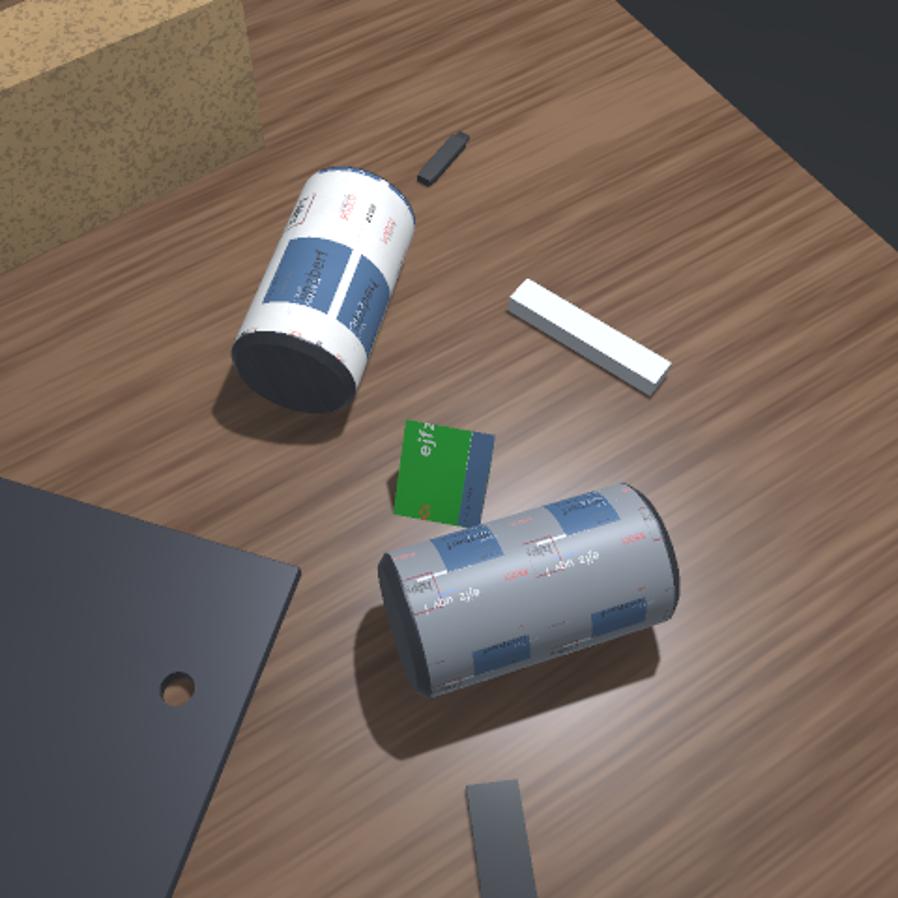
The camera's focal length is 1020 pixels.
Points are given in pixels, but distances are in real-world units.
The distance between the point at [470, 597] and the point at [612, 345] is 0.195 meters.
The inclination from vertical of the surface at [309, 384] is 0 deg.
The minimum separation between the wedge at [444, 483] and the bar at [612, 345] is 0.094 meters.
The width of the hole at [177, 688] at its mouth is 0.016 meters.
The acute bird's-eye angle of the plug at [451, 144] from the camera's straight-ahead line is 28 deg.
